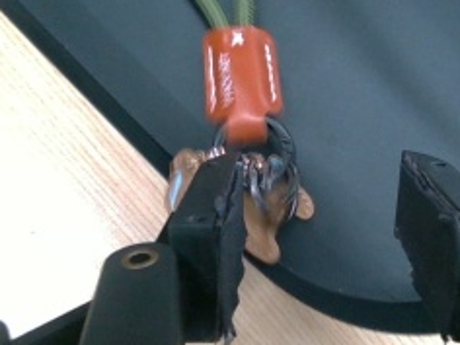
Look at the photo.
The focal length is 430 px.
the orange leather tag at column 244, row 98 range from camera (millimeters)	149
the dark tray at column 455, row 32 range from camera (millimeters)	168
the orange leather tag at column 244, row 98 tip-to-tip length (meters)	0.043
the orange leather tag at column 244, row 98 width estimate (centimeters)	2.7
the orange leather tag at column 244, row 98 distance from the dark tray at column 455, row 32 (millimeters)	89
